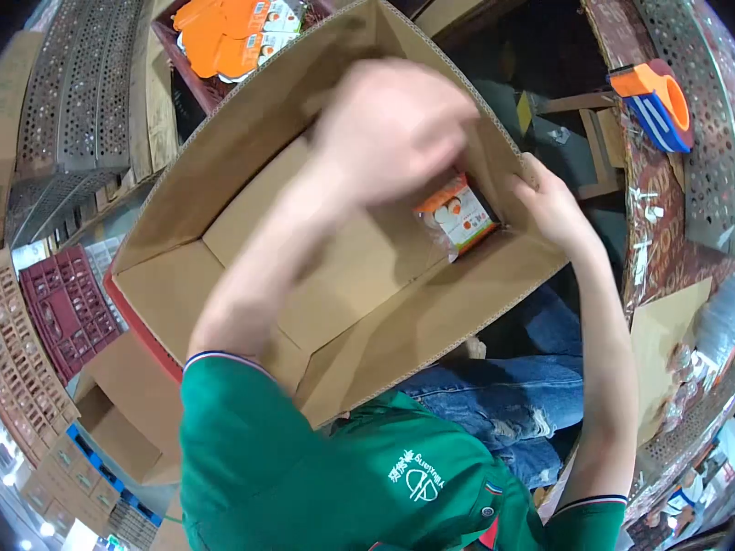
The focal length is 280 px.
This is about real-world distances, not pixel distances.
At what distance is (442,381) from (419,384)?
0.127 feet

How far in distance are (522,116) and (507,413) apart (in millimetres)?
725

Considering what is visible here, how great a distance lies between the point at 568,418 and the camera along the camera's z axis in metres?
0.34

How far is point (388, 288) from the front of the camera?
22.35 inches

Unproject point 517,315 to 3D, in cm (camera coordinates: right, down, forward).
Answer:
(30.2, 7.9, 51.2)

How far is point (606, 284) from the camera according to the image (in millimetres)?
212

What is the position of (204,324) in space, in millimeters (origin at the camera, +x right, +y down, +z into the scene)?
(-157, 46, 238)

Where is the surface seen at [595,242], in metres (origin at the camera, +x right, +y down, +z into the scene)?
(0.239, -0.036, 0.225)

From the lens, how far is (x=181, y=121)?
639 millimetres

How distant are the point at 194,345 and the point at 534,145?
2.878 feet

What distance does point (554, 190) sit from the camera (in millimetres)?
243

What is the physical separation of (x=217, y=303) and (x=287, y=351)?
36.3cm

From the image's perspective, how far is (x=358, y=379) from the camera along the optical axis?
1.252 ft

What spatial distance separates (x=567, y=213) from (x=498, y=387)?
295mm

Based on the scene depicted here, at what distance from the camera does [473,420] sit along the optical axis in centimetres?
36.4

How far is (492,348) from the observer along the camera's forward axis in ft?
1.73

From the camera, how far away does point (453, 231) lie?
463 millimetres
